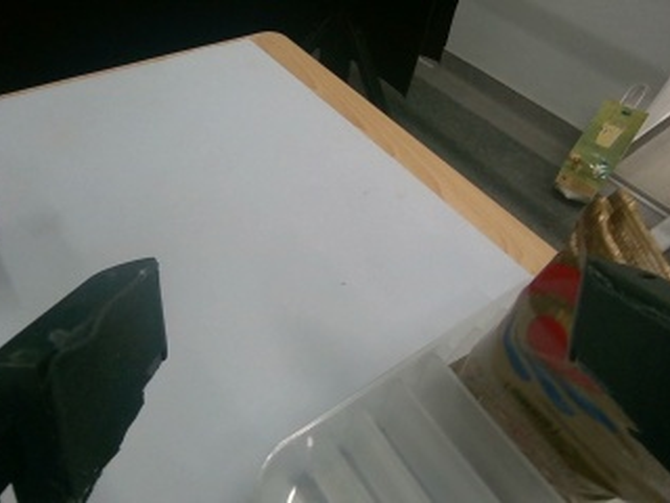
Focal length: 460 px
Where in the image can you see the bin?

(388, 449)

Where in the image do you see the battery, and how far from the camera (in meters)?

I can't tell, because I don't see any battery.

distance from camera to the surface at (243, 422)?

0.267 m

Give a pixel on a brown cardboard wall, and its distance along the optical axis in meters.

I can't tell, because I don't see any brown cardboard wall.

